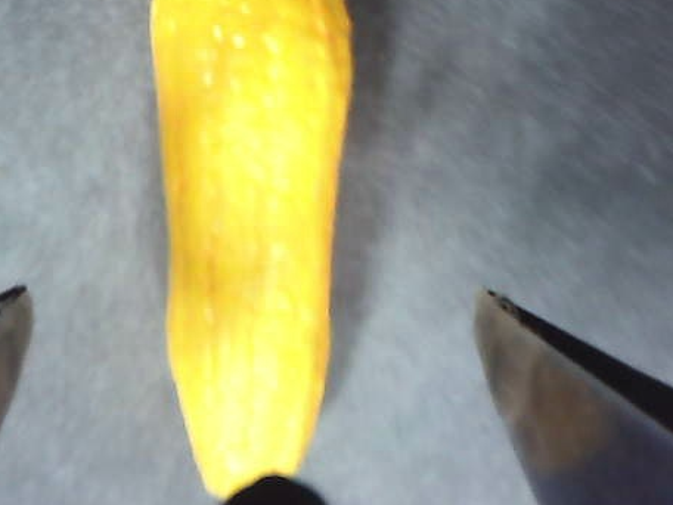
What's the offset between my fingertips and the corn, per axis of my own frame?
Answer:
0.1 in to the left; 0.9 in up; 0.2 in forward
